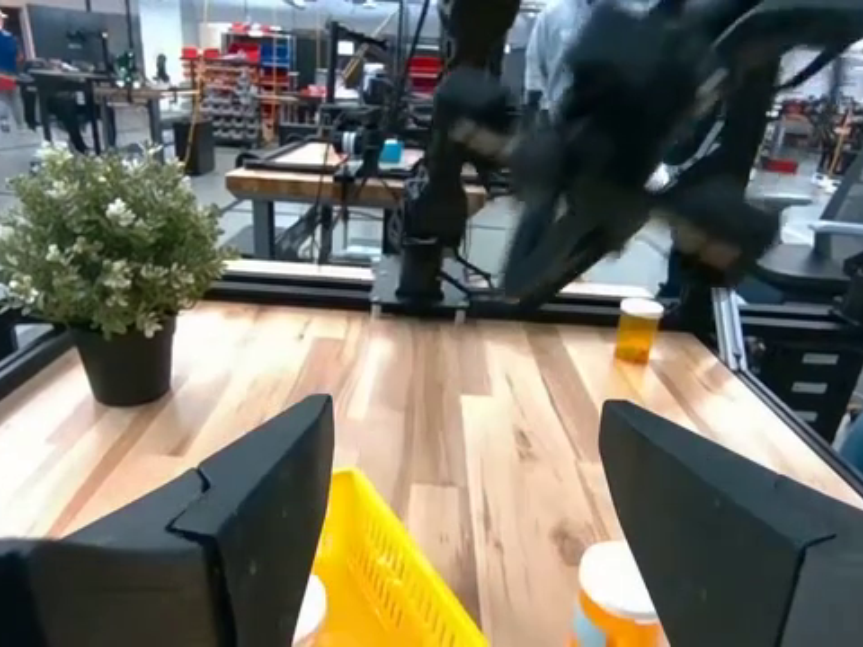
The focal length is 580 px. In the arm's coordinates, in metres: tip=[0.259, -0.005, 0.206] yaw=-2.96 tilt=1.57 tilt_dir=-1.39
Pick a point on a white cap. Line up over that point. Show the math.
White cap: pixel (612, 584)
Spot straight below the gripper: below the picture
Offset right in the picture ≈ 0.087 m
Offset up in the picture ≈ 0.120 m
Picture right, in the arm's axes = (cos(yaw), sin(yaw)) = (cos(-2.96), sin(-2.96)) = (-0.984, -0.181)
Picture up, in the arm's axes = (-sin(yaw), cos(yaw)) = (0.181, -0.984)
Move = offset right × picture right + offset up × picture up = 0.087 × (-0.984, -0.181) + 0.120 × (0.181, -0.984) = (-0.064, -0.134) m
Goal = tip + move = (0.259, -0.005) + (-0.064, -0.134) = (0.195, -0.139) m
Length of the move = √((-0.064)² + (-0.134)²) = 0.148 m
Lined up before moving (within 0.02 m)? 0.148 ≥ 0.02, so no
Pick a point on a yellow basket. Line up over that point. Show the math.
Yellow basket: pixel (392, 602)
Spot straight below the gripper: below the picture
Offset right in the picture ≈ -0.016 m
Offset up in the picture ≈ 0.144 m
Picture right, in the arm's axes = (cos(yaw), sin(yaw)) = (cos(-2.96), sin(-2.96)) = (-0.984, -0.181)
Picture up, in the arm's axes = (-sin(yaw), cos(yaw)) = (0.181, -0.984)
Move = offset right × picture right + offset up × picture up = -0.016 × (-0.984, -0.181) + 0.144 × (0.181, -0.984) = (0.042, -0.139) m
Goal = tip + move = (0.259, -0.005) + (0.042, -0.139) = (0.301, -0.144) m
Length of the move = √(0.042² + (-0.139)²) = 0.145 m
Lined up before moving (within 0.02 m)? 0.145 ≥ 0.02, so no
